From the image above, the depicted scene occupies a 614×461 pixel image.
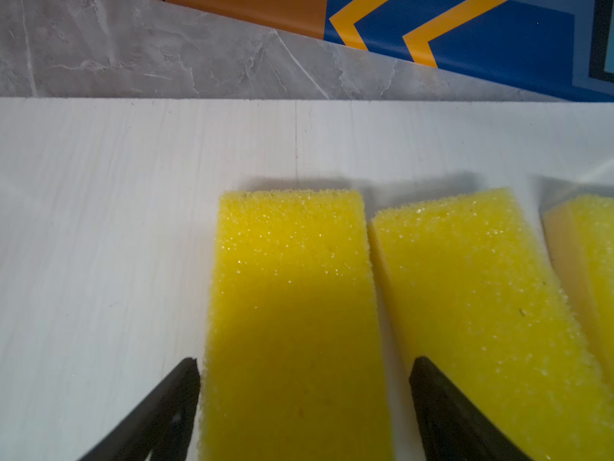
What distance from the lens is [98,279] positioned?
0.407 feet

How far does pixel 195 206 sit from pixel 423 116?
0.15 metres

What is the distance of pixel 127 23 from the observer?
26.8 centimetres

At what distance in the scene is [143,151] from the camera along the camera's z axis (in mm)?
146

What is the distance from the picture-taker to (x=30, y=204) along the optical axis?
0.441 ft

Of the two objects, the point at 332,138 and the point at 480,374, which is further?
the point at 332,138

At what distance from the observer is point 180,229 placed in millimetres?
133

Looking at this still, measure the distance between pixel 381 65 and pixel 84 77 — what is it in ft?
0.96

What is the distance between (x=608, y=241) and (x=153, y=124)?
0.24 m

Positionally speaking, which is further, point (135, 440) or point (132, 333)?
point (132, 333)

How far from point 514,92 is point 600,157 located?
159 millimetres

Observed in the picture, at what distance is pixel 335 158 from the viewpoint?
150 mm

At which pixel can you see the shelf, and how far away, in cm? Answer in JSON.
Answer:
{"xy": [88, 200], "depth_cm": 13.6}

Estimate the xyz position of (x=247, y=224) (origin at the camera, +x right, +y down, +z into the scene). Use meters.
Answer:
(-0.026, -0.002, 0.112)

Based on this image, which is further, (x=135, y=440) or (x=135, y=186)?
(x=135, y=186)

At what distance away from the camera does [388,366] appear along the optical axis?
11.7cm

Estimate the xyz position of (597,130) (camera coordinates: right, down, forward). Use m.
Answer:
(0.189, -0.061, 0.165)

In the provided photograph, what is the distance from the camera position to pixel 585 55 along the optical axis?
0.817 ft
